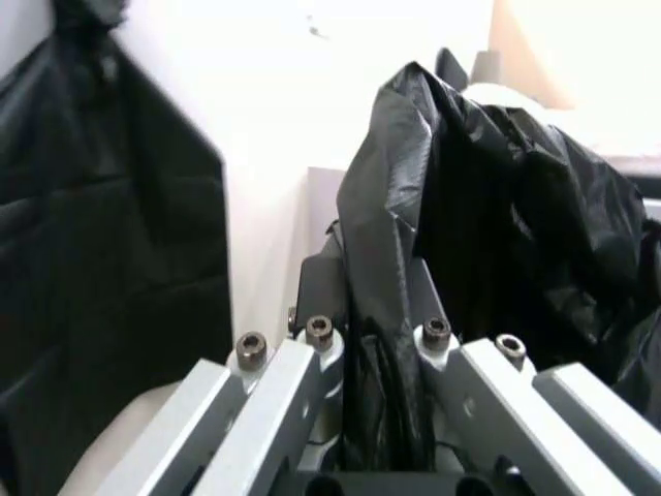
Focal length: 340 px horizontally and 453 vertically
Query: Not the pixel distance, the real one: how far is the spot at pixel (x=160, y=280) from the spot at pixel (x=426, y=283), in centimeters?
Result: Roughly 43.6 centimeters.
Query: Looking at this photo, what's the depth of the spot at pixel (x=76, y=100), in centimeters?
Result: Roughly 35.4 centimeters.
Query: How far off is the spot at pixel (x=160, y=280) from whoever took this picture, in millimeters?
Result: Roughly 457 millimeters.
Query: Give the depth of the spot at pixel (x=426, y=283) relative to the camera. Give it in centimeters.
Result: Roughly 10.8 centimeters.
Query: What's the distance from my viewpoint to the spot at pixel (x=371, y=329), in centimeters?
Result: Roughly 9.6 centimeters.
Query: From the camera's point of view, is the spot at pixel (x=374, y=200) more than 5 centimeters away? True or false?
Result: True.
